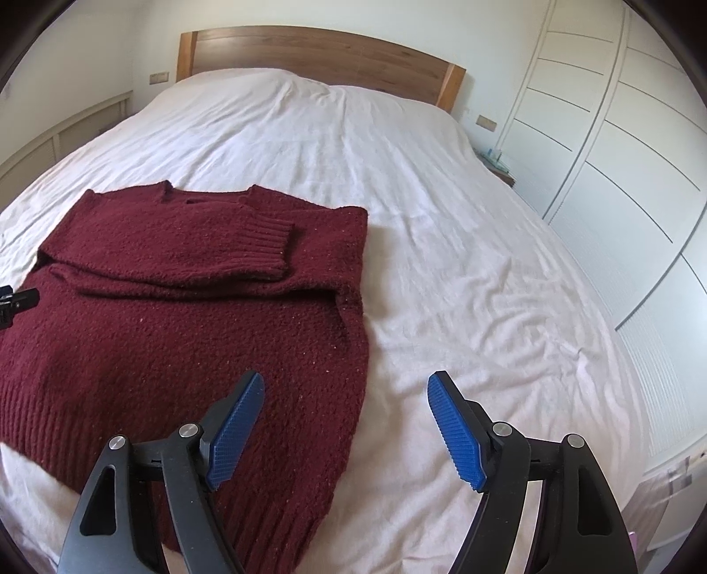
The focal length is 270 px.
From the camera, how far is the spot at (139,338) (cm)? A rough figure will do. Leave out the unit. 20
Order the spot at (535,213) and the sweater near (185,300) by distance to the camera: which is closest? sweater near (185,300)
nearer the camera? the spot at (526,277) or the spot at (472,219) spot at (526,277)
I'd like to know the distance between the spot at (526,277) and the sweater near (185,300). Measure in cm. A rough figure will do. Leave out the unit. 52
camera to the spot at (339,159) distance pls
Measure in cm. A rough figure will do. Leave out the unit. 57
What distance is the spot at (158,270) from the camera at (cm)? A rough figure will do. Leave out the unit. 23
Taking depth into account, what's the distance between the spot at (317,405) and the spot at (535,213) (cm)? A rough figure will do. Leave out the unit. 88
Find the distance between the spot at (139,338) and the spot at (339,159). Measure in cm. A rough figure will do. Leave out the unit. 55
